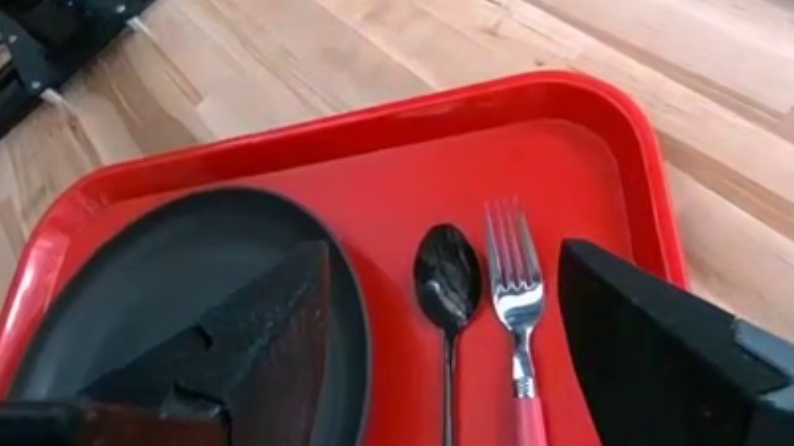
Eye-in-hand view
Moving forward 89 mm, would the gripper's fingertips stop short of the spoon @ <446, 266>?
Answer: Yep
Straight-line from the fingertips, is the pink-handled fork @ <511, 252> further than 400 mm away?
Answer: Nope
